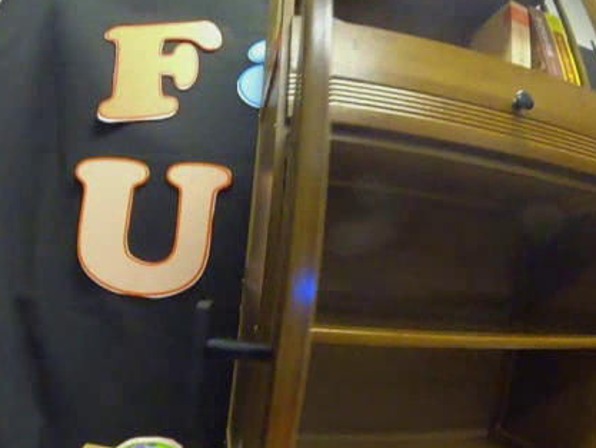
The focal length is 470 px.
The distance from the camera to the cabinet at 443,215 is 81.0 centimetres.
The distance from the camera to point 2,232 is 81.3 centimetres.
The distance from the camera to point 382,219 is 78.8 centimetres.
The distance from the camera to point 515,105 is 49.6 centimetres.
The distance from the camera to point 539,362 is 75.5 centimetres.
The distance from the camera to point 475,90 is 49.5 centimetres.
